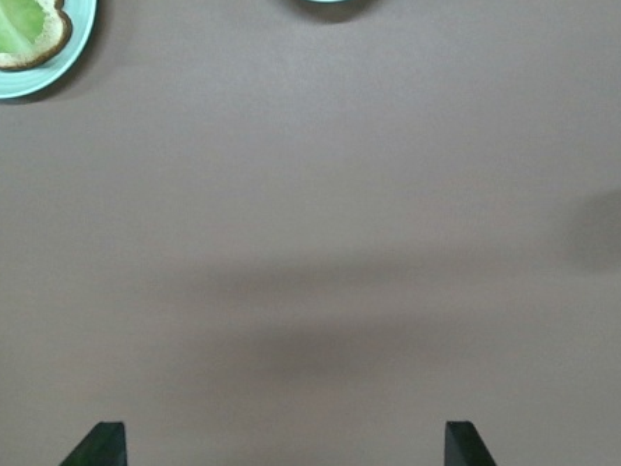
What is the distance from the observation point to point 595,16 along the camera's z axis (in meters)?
0.491

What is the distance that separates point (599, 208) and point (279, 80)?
1.101 ft

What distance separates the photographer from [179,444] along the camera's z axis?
586 mm

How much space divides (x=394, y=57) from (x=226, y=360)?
346 mm

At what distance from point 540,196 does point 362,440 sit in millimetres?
313

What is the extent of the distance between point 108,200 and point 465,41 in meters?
0.378

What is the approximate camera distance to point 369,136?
0.520 meters

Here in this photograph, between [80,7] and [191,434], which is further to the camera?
[191,434]

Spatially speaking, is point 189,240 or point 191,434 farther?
point 191,434

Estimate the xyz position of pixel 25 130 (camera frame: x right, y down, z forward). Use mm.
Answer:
(-280, -101, 533)

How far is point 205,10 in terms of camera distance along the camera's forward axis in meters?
0.506

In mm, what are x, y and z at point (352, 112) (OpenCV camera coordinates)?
(40, -115, 516)

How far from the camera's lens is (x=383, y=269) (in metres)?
0.542

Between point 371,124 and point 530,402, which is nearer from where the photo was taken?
point 371,124

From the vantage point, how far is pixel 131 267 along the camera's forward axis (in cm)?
55.3

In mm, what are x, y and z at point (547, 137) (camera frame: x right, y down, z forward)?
(228, -92, 513)

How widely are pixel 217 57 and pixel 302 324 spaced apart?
275 mm

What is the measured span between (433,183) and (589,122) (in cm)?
15.9

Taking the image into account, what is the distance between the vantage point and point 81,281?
21.96 inches

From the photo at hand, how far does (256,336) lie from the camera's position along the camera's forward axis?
0.560m

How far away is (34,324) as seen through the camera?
1.865 ft
